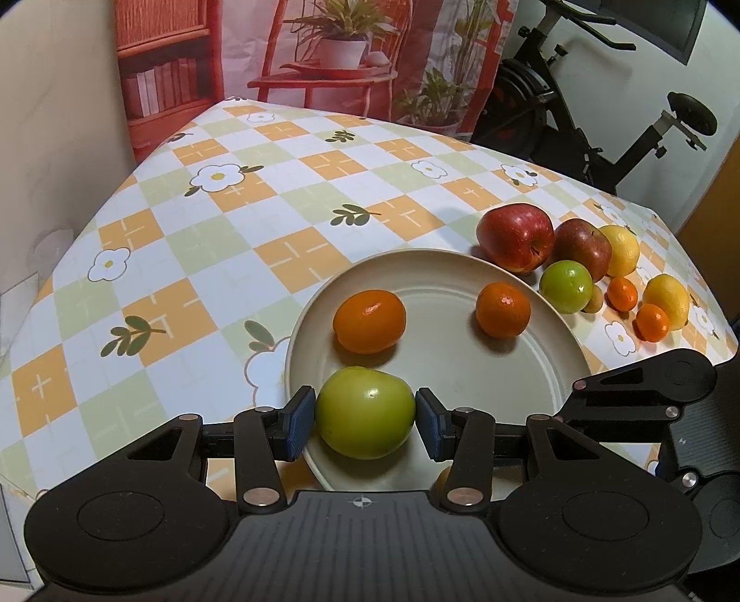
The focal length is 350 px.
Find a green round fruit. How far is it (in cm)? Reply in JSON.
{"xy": [366, 412], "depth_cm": 13.9}
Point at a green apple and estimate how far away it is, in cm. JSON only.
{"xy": [567, 286], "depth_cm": 24.0}
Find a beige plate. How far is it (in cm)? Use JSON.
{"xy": [416, 260], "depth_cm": 24.1}
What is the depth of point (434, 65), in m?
0.883
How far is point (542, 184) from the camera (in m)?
0.432
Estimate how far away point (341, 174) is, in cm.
34.1
